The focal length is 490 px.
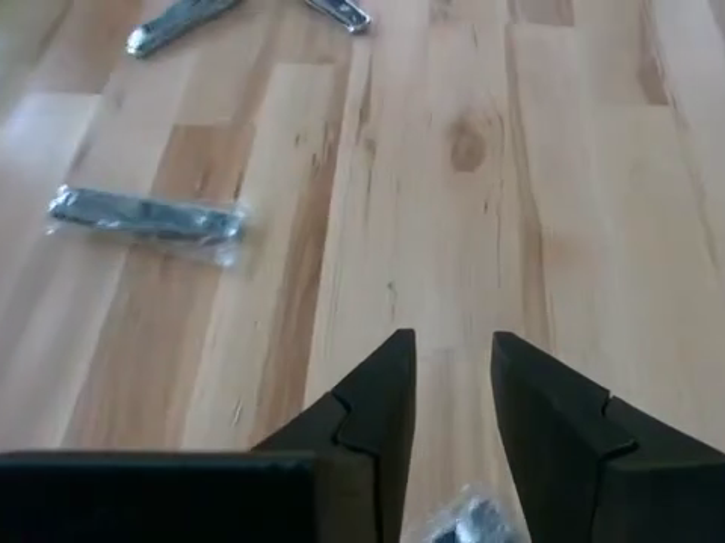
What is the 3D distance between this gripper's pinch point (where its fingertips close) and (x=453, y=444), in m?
0.09

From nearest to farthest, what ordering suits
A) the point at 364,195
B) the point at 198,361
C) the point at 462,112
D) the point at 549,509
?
the point at 549,509 < the point at 198,361 < the point at 364,195 < the point at 462,112

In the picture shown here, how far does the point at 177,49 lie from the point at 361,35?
10.6cm

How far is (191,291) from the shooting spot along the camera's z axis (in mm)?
218

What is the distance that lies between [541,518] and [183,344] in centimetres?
16.6

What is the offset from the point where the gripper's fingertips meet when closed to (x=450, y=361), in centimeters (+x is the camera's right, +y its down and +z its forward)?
(1.5, 1.6, 8.7)

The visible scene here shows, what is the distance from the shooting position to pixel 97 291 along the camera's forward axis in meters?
0.22

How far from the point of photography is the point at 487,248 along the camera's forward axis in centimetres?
21.7

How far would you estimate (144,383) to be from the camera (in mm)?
200

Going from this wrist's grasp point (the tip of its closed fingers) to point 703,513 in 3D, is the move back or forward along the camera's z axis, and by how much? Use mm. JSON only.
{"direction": "back", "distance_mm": 69}

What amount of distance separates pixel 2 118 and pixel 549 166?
0.28m

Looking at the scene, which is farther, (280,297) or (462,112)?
(462,112)

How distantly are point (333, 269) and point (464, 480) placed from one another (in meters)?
0.10

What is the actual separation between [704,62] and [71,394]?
360mm

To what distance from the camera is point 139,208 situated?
8.93 inches

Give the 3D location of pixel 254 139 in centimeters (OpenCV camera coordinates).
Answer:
(-5.4, -6.7, 25.6)

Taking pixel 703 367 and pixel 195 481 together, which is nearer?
pixel 195 481

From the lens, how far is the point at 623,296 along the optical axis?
20.1cm

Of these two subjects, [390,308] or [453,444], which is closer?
[453,444]

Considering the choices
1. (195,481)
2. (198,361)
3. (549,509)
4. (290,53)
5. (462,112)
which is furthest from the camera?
(290,53)

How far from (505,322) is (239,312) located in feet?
0.37

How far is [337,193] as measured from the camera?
0.24 m

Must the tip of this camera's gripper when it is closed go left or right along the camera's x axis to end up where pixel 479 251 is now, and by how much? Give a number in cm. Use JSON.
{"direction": "right", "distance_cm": 3.2}

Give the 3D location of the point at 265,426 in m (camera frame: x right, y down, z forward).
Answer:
(-0.036, 0.059, 0.189)

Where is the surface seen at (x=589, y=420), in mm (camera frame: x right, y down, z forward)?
(31, 20, 63)

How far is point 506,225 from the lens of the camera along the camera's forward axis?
222mm

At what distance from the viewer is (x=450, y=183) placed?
236 millimetres
